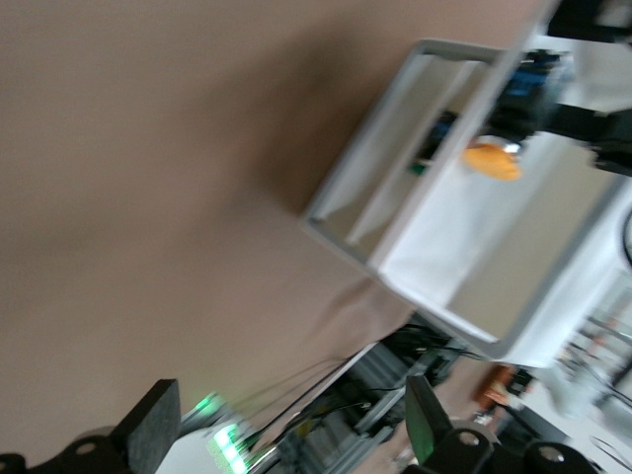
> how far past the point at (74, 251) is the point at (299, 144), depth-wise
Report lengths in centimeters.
~10.3 centimeters
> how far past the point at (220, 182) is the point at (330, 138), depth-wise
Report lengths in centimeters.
~6.7 centimeters
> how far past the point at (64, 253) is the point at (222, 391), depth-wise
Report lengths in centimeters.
~24.6 centimeters
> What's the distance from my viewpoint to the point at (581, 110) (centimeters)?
~31.1 centimeters
